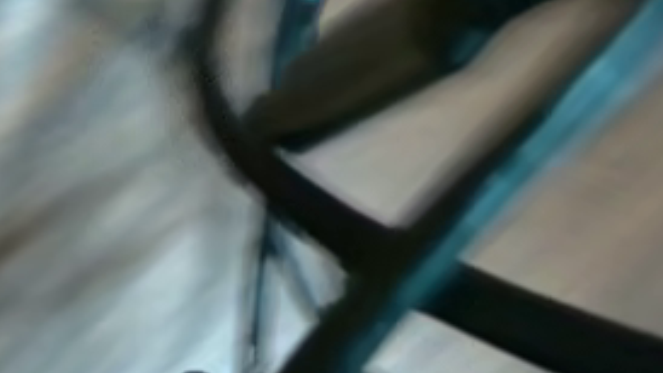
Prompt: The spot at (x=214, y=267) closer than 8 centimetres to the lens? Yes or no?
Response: No

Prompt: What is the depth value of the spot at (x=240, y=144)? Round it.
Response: 18 centimetres

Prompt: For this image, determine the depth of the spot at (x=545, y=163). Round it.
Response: 22 centimetres

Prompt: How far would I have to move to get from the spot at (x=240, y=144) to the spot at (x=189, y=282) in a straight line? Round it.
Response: 3 centimetres

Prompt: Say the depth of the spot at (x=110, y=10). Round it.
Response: 16 centimetres

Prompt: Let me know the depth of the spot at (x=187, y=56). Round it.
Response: 17 centimetres

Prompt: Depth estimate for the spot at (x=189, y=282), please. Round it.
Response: 18 centimetres

